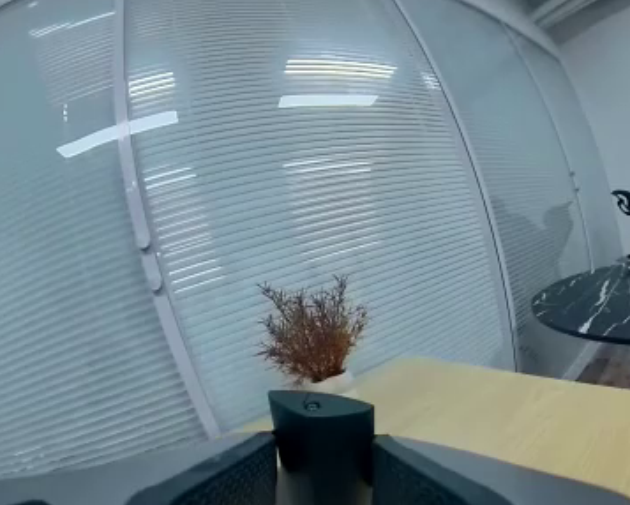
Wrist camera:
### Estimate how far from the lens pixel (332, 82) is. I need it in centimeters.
It's 81.6 cm away.

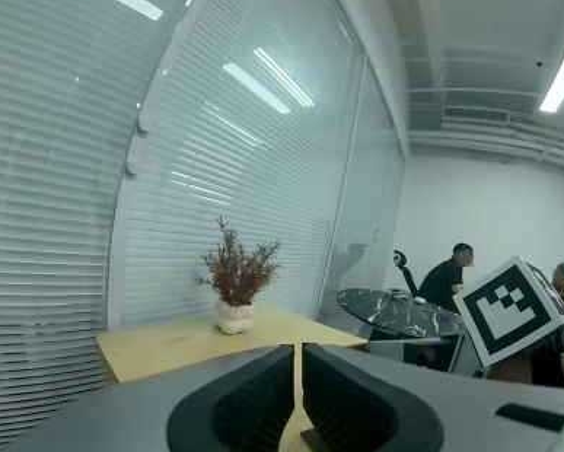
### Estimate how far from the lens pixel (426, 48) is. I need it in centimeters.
It's 195.8 cm away.

